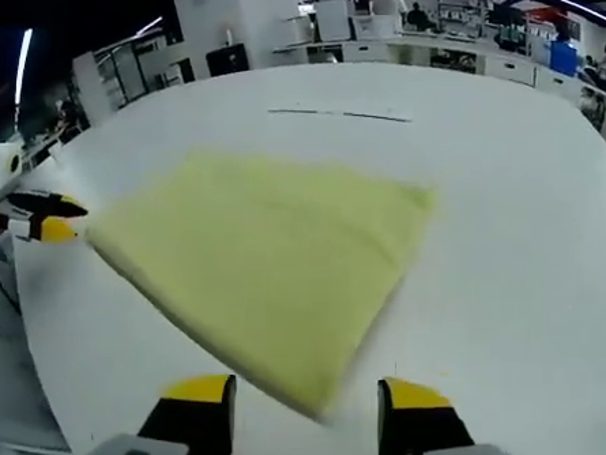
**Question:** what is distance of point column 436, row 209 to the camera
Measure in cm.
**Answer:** 24.7 cm or so.

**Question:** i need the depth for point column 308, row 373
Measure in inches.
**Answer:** I'd say 5.9 in.

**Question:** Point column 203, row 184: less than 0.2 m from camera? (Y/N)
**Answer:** N

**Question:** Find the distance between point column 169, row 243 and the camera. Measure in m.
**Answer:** Estimated at 0.267 m.

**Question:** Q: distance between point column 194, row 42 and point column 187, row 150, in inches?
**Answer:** 121.6 in or so.

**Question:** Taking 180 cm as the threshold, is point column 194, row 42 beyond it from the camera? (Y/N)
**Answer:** Y

